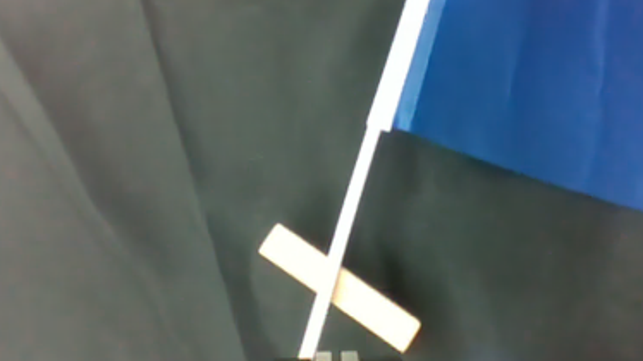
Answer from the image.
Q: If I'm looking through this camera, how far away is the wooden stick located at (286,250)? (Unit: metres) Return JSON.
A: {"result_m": 0.340}
